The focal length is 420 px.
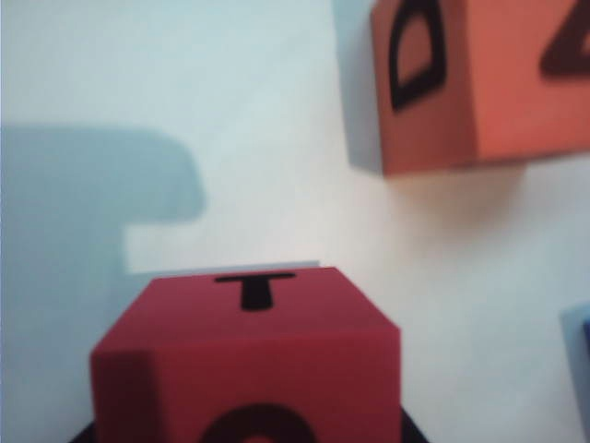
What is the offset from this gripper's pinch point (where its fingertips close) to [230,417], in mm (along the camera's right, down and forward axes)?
(-3, -6, -25)

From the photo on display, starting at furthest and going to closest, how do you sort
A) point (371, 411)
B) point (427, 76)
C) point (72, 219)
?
point (72, 219) > point (427, 76) > point (371, 411)

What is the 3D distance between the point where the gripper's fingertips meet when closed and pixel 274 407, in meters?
0.026

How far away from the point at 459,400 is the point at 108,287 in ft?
0.385

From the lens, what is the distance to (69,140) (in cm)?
11.6

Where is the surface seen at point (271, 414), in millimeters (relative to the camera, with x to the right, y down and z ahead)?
(-5, 32, 70)

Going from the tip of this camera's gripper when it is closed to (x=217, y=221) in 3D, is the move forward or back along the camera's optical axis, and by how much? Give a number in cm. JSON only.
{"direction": "forward", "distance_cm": 3.0}

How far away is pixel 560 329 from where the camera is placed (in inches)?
5.76

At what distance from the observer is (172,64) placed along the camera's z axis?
12.0 centimetres

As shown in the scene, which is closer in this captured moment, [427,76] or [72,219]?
[427,76]

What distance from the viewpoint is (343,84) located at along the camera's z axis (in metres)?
0.129

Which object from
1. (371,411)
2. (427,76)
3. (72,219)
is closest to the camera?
(371,411)

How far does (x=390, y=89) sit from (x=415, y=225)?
1.72 inches

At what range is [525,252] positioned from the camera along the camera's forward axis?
0.468ft

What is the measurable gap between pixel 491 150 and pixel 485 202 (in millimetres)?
61

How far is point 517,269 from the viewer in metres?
0.142

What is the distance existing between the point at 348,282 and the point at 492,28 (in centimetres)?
6.4

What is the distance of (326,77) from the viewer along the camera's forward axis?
0.128 meters

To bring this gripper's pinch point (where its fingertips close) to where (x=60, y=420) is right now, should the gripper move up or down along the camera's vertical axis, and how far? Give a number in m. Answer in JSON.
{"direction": "down", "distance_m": 0.019}

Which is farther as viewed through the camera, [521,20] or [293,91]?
[293,91]

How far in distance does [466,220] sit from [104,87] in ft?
0.384

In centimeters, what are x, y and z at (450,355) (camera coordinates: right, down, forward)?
(4.9, 4.4, 14.0)

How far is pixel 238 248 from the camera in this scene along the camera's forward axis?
0.126m

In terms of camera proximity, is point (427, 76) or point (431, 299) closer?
point (427, 76)

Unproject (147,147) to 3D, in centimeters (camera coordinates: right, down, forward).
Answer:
(-4.4, -2.2, 12.0)

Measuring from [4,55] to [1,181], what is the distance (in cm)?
3.4

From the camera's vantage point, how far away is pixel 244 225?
0.414ft
